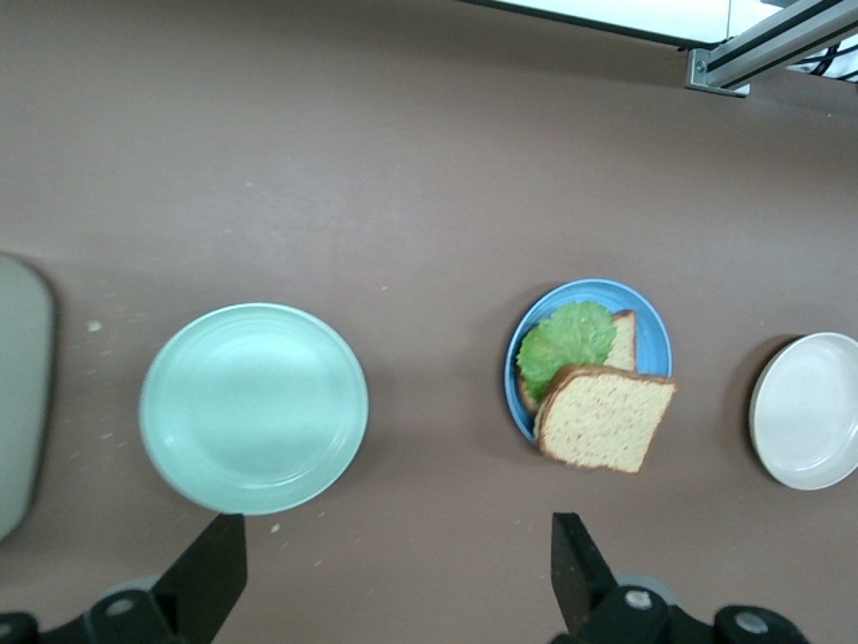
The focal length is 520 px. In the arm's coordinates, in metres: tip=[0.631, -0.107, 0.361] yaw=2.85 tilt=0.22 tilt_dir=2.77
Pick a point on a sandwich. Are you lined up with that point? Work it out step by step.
Sandwich: pixel (603, 417)
Where the gripper would land: (344, 357)
Offset right in the picture ≈ 0.259 m
Offset up in the picture ≈ -0.073 m
Picture right, in the arm's axes = (cos(yaw), sin(yaw)) = (cos(2.85), sin(2.85)) = (-0.958, 0.287)
Picture up, in the arm's axes = (-sin(yaw), cos(yaw)) = (-0.287, -0.958)
Move = offset right · picture right + offset up · picture up = 0.259 · (-0.958, 0.287) + (-0.073) · (-0.287, -0.958) = (-0.227, 0.144) m
New position = tip + move = (0.631, -0.107) + (-0.227, 0.144) = (0.404, 0.037) m
Length of the move = √((-0.227)² + 0.144²) = 0.269 m
Lined up (within 0.02 m)? 0.269 ≥ 0.02, so no
